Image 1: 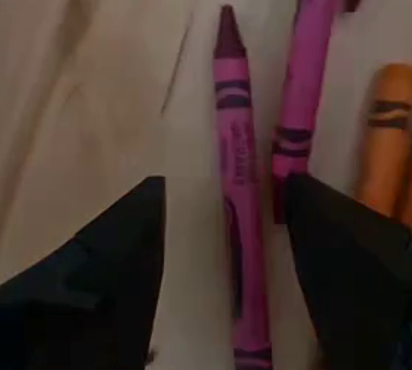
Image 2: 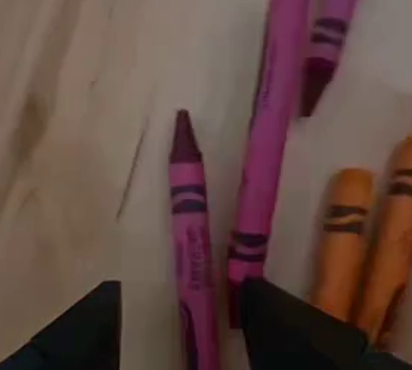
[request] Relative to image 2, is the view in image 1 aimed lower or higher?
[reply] lower
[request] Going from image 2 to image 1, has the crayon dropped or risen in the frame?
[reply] risen
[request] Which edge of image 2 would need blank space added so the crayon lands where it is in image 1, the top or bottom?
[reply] bottom
